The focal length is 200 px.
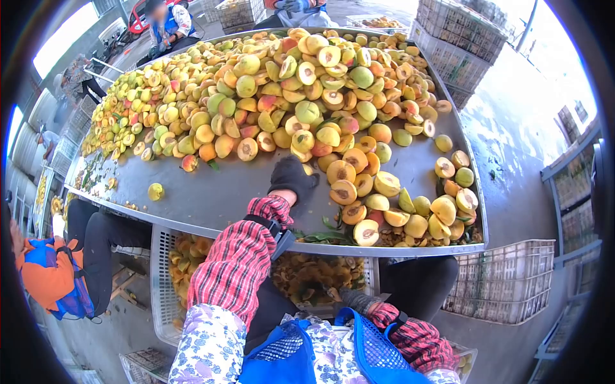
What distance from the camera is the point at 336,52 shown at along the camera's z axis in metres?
0.423

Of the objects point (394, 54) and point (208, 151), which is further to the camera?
point (394, 54)

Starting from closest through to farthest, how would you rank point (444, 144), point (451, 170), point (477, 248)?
point (477, 248) < point (451, 170) < point (444, 144)

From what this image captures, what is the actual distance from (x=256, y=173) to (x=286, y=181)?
0.166 metres

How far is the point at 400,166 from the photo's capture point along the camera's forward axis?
518mm

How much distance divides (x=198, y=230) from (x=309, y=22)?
52.78 inches

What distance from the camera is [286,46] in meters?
0.472

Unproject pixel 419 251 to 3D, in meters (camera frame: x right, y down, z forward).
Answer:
(0.253, 0.140, 0.374)

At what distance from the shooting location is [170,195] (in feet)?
1.710

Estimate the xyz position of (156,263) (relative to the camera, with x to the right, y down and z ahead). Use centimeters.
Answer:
(-59.3, 29.3, 56.9)

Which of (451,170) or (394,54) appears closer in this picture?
(451,170)

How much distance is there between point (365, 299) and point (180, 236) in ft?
2.614

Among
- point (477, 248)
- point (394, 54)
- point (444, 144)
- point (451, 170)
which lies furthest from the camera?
point (394, 54)

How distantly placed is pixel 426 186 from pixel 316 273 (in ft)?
1.448

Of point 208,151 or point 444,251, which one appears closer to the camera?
point 444,251

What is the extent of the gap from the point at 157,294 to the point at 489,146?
88.24 inches

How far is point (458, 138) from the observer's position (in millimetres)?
524

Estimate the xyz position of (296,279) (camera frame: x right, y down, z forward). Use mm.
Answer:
(-35, 303, 611)

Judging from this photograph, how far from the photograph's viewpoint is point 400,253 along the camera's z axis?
378 millimetres

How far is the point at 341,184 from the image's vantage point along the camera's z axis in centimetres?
45.2

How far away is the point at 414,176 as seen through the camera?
1.669 feet

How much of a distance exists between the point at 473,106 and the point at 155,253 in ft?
7.931

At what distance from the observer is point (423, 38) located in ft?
2.342
